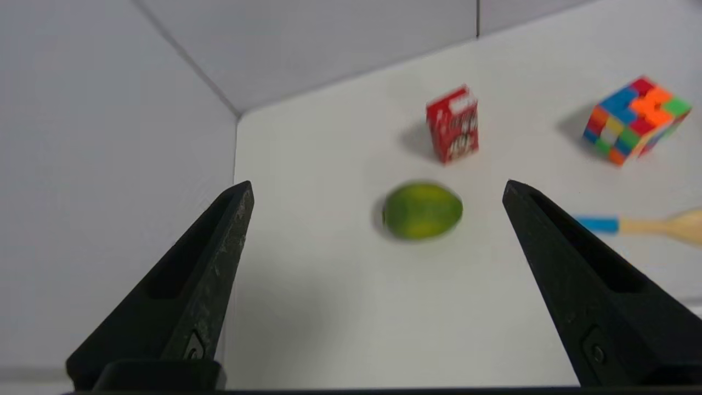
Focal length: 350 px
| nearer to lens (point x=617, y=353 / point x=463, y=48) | point x=617, y=353 |
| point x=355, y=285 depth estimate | 413 mm |
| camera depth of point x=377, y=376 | 362 mm |
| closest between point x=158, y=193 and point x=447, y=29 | point x=158, y=193 |
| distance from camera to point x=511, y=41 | 503 mm |
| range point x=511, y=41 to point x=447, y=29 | 93 mm |
